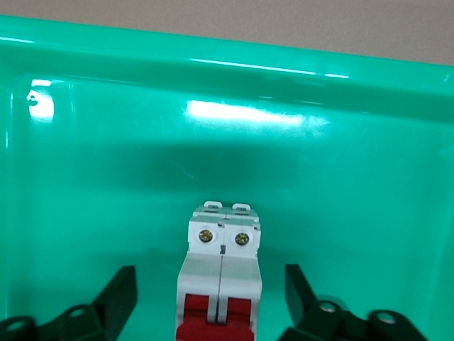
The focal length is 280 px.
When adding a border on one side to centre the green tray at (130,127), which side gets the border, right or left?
left

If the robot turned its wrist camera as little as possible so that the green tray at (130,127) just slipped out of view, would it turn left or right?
right

